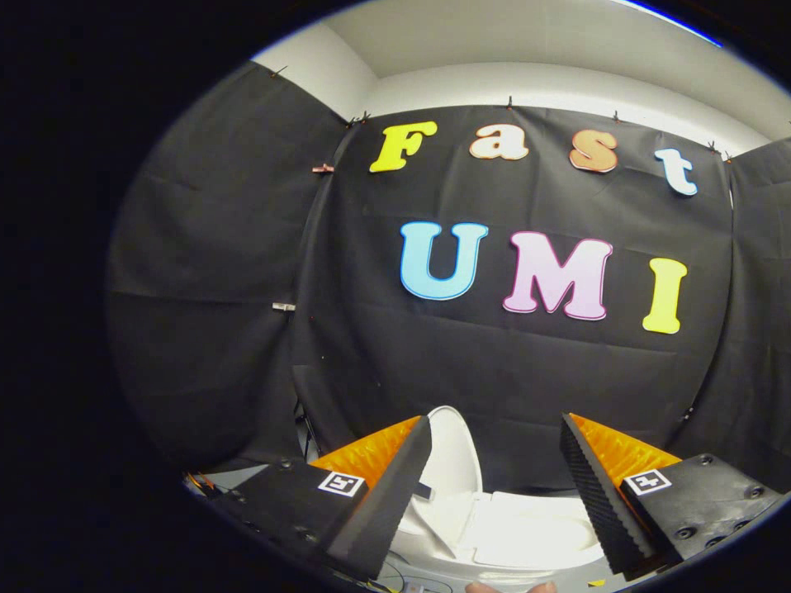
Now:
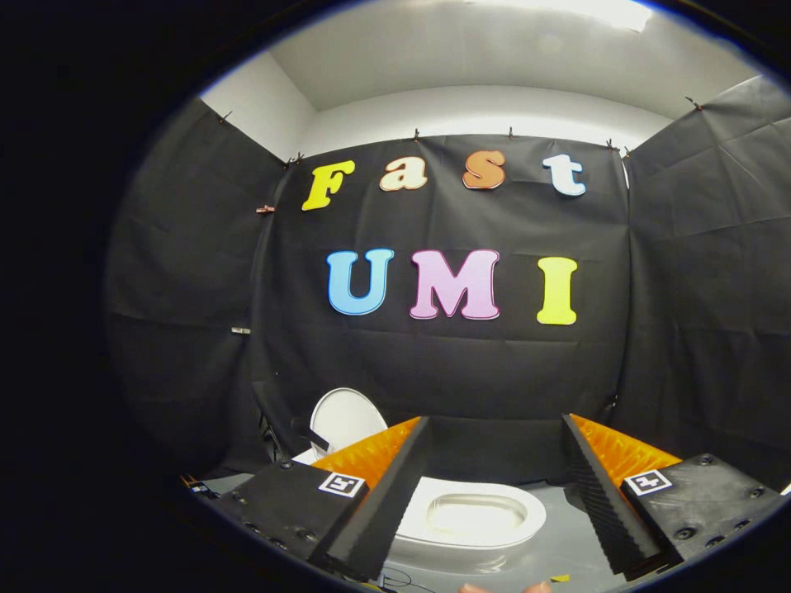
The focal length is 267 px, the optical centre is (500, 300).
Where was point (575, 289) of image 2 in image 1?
[683, 296]
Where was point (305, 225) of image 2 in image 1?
[374, 188]
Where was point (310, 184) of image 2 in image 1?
[381, 144]
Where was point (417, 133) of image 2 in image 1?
[511, 101]
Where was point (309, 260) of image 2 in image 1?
[377, 229]
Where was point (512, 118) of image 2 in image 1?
[612, 103]
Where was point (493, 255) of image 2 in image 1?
[605, 248]
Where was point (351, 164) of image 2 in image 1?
[432, 126]
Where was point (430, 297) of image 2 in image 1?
[530, 288]
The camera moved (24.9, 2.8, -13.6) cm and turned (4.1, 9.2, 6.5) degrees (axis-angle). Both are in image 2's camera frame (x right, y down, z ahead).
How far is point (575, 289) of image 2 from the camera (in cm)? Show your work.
In image 1: (683, 296)
Lens distortion: too large to triangulate
Depth ≈ 112.8 cm
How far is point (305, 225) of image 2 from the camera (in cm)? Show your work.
In image 1: (374, 188)
Lens distortion: too large to triangulate
Depth ≈ 109.6 cm
